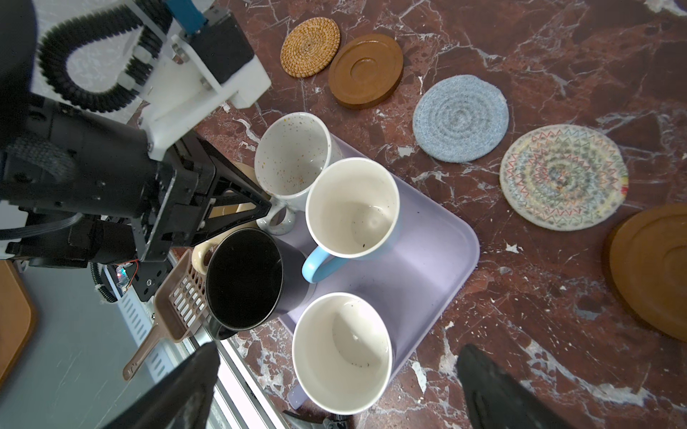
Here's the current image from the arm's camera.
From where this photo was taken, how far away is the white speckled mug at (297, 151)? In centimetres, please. 30.1 centimetres
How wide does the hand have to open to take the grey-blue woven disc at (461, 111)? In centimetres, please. 10.6 centimetres
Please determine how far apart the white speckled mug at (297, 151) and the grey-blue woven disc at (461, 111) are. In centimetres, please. 20.6 centimetres
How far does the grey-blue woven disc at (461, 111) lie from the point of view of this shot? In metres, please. 0.295 metres
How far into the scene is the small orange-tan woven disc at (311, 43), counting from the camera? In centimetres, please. 40.1 centimetres
